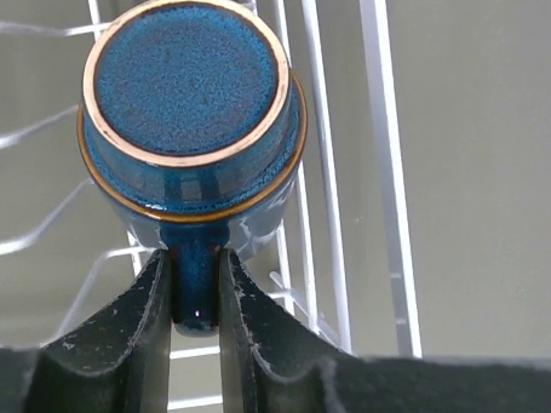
<question>Approach-axis distance from fingertips to the blue mug at (191,116), please. Tell me briefly.</question>
<answer>12mm along the approach axis.</answer>
